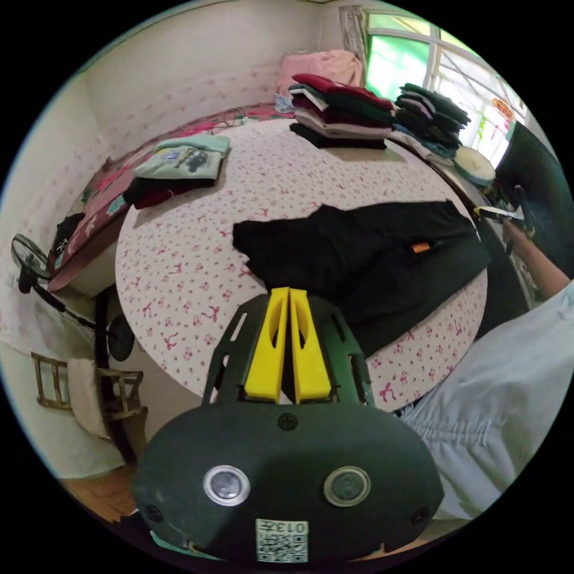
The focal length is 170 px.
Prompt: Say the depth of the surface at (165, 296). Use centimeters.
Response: about 34.4 cm

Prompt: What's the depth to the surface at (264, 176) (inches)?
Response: about 20.3 in

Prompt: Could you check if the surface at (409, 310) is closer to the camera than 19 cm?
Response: no

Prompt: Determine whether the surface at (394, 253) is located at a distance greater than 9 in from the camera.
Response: yes

